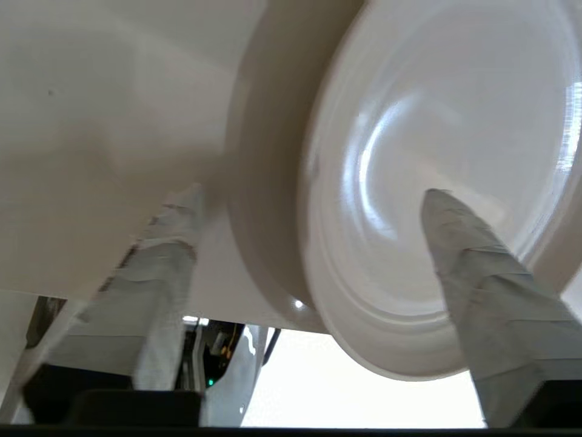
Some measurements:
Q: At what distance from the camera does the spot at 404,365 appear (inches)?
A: Its depth is about 7.2 in.
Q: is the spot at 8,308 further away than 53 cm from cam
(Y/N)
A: Y.
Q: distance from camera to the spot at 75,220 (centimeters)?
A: Depth: 12.2 cm.
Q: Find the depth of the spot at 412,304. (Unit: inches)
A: Approximately 7.6 in.
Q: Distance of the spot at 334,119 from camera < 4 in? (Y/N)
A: N.
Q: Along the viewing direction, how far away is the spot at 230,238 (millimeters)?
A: The camera is 149 mm from the spot at 230,238.
